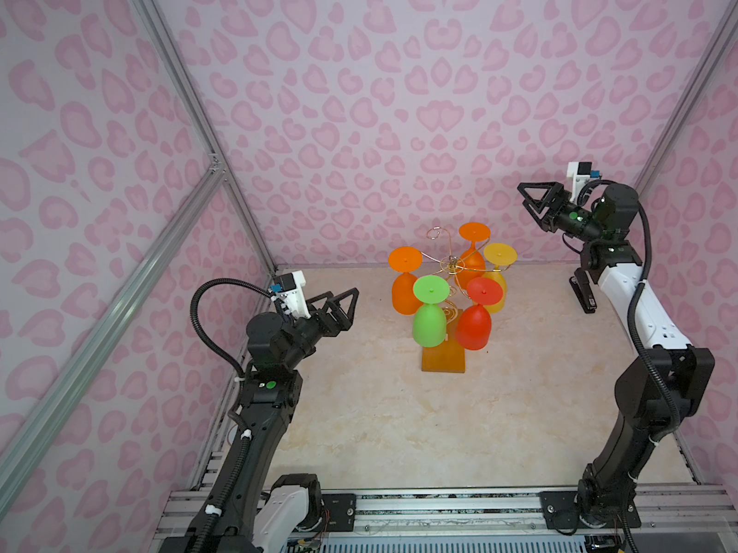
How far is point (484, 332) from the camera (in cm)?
79.6
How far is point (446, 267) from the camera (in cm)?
78.9
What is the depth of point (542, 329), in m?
1.070
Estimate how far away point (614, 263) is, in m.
0.609
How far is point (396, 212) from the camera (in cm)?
110.4
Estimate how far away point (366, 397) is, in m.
0.925
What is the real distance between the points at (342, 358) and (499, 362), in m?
0.450
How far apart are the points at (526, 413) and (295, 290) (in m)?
0.648
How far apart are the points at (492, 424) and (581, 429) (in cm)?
22.3
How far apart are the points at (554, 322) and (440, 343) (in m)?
0.462
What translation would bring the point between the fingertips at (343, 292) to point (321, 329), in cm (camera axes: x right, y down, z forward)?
-2.7, 7.2, -7.0
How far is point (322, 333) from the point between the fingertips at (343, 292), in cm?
10.5
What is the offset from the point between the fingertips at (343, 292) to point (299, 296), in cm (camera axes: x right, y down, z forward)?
-6.1, 0.8, -9.1
